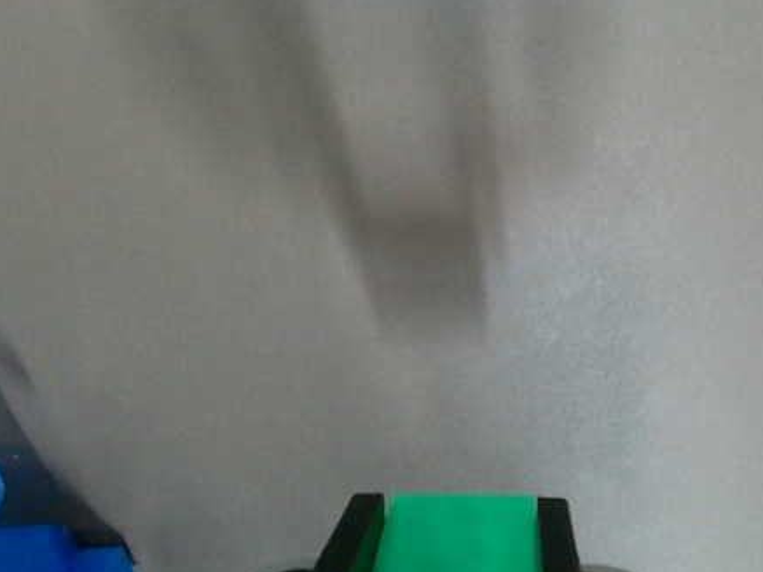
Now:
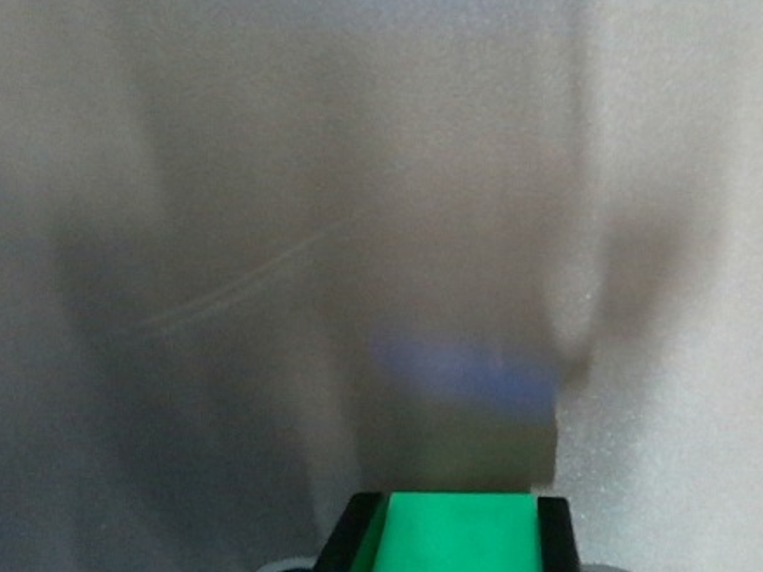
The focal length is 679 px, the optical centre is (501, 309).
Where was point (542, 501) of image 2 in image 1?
on the gripper
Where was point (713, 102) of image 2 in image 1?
[630, 448]
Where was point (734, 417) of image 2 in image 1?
out of view
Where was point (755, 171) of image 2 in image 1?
[656, 475]
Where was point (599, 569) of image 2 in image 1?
on the gripper
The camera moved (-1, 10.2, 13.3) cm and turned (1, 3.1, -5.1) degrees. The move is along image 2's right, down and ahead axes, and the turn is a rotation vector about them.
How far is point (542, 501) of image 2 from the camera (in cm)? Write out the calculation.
In image 1: it moves with the camera, so can't triangulate
Estimated depth ≈ 15.8 cm
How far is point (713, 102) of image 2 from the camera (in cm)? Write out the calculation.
In image 1: (630, 448)
Lens distortion: small
With the camera's turn undone = (630, 448) rotated by (-1, -3.1, 5.1) degrees = (579, 468)
Shift in y = 468 − 102 = 366 px
Pixels from centre = 468 − 309 = 159 px
Depth = (focal length × move down − pixels from centre × move ahead) / shift = (679 × 10.2 − 159 × 13.3) / 366 = (6925.8 − 2114.7) / 366 = 4811.1 / 366 = 13.1 cm
